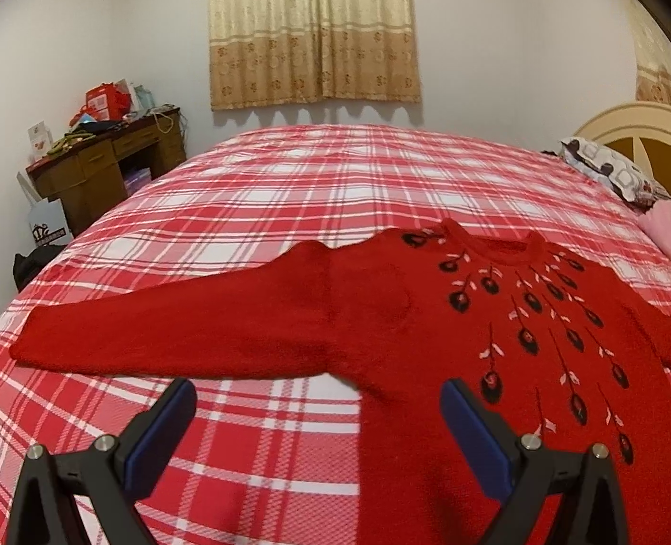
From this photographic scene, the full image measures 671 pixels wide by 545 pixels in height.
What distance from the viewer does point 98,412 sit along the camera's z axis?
14.9 centimetres

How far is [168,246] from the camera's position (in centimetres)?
34.5

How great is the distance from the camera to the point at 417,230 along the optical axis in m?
0.338

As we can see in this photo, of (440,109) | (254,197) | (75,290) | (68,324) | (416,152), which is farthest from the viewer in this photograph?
(440,109)

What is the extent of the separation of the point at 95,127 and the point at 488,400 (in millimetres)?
1957

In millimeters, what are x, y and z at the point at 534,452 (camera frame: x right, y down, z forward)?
(59, 50, 57)

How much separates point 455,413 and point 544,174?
953mm

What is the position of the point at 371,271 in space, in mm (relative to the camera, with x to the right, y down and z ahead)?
(36, -1, 284)

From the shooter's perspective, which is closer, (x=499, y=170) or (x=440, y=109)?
(x=499, y=170)

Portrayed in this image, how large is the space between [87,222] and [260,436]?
5.738 feet

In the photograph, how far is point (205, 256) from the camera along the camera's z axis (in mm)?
329

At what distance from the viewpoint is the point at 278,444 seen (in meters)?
0.154

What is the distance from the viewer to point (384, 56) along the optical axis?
60.95 inches

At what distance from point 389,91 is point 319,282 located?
1943 mm

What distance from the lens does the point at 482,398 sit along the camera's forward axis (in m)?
0.166

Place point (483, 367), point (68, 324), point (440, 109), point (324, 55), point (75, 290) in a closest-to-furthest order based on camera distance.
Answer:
point (483, 367) < point (68, 324) < point (75, 290) < point (324, 55) < point (440, 109)

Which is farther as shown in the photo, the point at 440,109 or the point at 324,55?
the point at 440,109

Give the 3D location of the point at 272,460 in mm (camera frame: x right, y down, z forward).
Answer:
(-36, 112, 145)

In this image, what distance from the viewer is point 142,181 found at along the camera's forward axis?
63.40 inches

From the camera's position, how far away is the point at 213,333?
0.221 metres

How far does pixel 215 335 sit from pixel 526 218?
1.615 ft

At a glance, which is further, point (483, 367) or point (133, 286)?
point (133, 286)

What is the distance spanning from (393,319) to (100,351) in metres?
0.265
